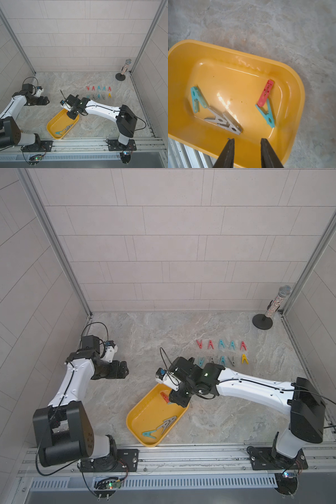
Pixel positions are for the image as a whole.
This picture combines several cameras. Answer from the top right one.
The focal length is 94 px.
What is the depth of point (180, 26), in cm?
24.9
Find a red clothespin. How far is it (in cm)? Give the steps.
Pixel: (265, 93)
Opposite edges: (259, 106), (271, 80)
Apparent size = √((271 - 259)² + (106 - 80)²) = 29 px
Actual size ≈ 5.8 cm
Distance from the camera = focal length × actual size / apparent size = 94 × 5.8 / 29 = 18.8 cm
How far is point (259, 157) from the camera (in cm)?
17.7
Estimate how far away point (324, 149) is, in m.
0.190
